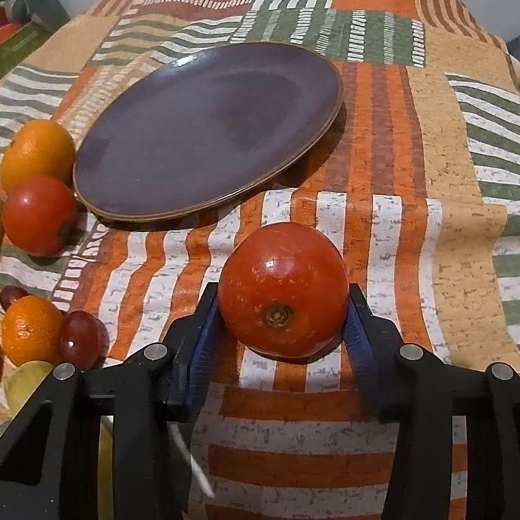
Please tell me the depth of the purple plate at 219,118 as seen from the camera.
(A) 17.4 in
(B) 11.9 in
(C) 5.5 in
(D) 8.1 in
D
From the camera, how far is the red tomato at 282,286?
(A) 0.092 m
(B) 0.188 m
A
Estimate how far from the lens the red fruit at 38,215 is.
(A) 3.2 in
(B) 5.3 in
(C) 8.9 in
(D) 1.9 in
B
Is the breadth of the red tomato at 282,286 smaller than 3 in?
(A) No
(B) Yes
B
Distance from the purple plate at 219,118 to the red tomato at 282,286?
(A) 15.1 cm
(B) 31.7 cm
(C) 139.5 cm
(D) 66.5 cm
A
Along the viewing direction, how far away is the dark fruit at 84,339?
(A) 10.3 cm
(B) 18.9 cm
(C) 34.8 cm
A
